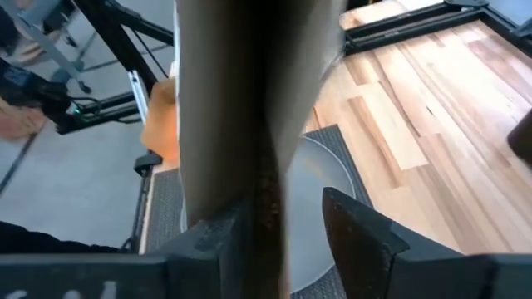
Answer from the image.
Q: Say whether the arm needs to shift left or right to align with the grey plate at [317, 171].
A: In this image, the grey plate at [317, 171] sits on the gripper's right.
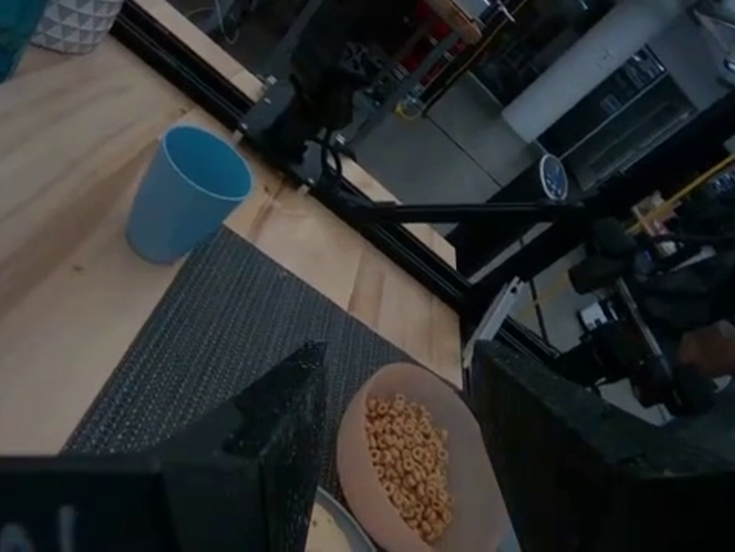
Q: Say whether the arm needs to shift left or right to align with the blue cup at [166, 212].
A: In this image, the blue cup at [166, 212] sits on the gripper's left.
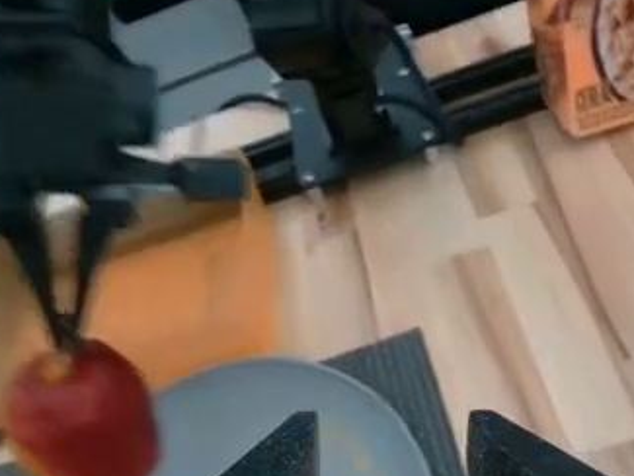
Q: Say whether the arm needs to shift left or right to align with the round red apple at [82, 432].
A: In this image, the round red apple at [82, 432] sits on the gripper's left.
